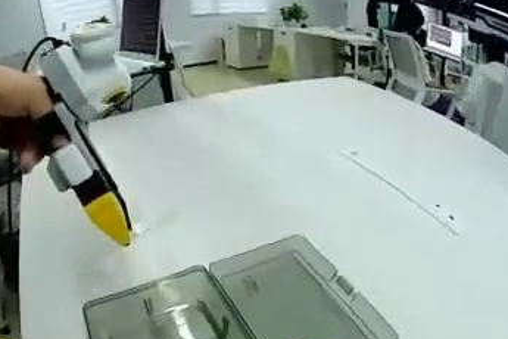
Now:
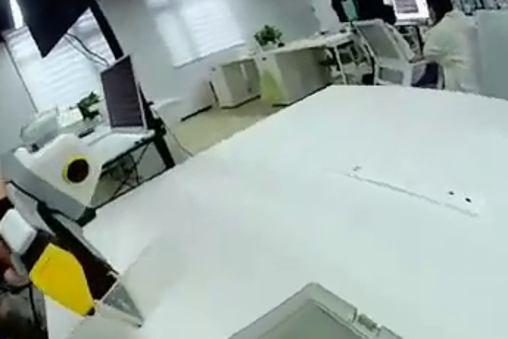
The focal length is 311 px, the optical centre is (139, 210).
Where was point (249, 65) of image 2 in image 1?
[266, 35]
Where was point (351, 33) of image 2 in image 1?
[376, 39]
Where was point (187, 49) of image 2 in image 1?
[210, 1]
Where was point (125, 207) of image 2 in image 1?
[119, 126]
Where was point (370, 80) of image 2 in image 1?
[382, 87]
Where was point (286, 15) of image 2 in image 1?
[318, 1]
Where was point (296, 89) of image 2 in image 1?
[306, 70]
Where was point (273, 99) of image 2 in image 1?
[280, 73]
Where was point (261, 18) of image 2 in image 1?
out of view
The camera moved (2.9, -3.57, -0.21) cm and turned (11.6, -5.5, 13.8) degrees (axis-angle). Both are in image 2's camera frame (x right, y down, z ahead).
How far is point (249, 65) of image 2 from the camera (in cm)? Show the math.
In image 1: (266, 35)
Lens distortion: too large to triangulate
Depth ≈ 408.6 cm
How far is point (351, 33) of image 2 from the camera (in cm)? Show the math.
In image 1: (376, 39)
Lens distortion: too large to triangulate
Depth ≈ 284.1 cm
